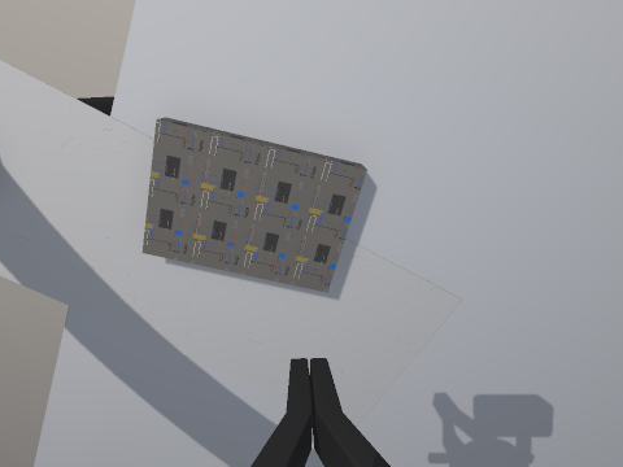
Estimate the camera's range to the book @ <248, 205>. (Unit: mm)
Roughly 372 millimeters
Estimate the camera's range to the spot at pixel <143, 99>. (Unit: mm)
Roughly 356 millimeters
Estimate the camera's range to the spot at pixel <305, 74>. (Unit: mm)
Roughly 359 millimeters
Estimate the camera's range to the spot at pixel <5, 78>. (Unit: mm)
Roughly 339 millimeters
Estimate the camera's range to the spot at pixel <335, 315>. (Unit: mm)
Roughly 459 millimeters
